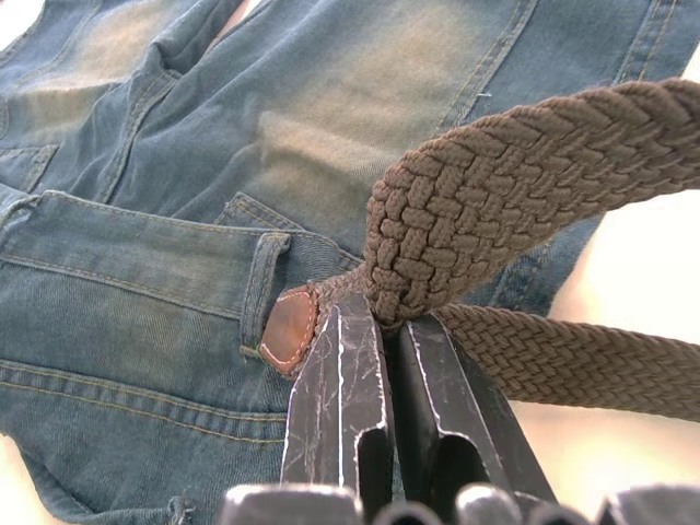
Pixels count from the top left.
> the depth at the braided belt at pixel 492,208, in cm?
8.1 centimeters.
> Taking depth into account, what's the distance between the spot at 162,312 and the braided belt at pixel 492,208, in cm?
About 16.5 centimeters, straight-line.
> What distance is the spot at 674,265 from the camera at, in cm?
It's 15.5 centimeters away.
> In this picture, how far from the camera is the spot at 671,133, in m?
Maybe 0.077 meters.
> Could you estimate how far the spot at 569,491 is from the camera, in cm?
I'd say 13.3 centimeters.
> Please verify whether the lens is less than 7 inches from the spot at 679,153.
yes
